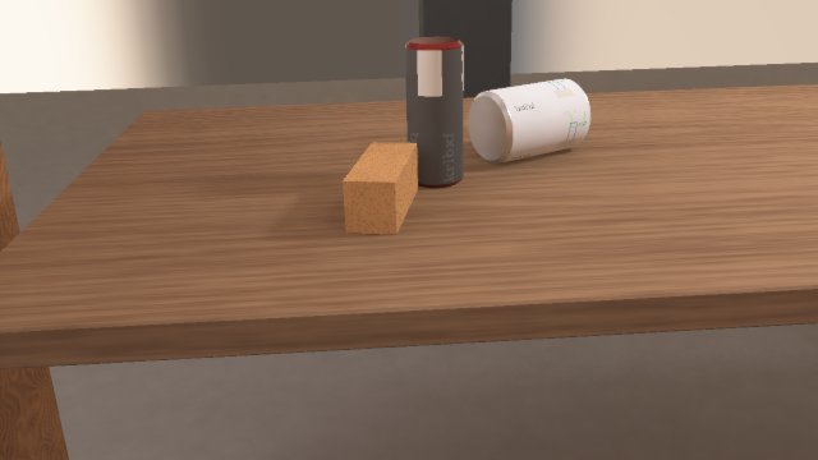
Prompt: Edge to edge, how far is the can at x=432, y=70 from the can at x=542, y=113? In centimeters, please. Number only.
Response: 5

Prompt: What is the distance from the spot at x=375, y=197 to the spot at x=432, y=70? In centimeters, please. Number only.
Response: 14

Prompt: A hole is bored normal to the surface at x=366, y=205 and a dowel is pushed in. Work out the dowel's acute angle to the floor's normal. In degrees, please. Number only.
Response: 90

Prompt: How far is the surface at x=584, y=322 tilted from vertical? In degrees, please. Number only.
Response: 0

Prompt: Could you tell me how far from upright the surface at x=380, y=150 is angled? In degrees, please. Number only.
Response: 90

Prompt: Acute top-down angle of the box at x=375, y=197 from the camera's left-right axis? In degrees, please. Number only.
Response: 81

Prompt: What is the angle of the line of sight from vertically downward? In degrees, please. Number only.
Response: 68

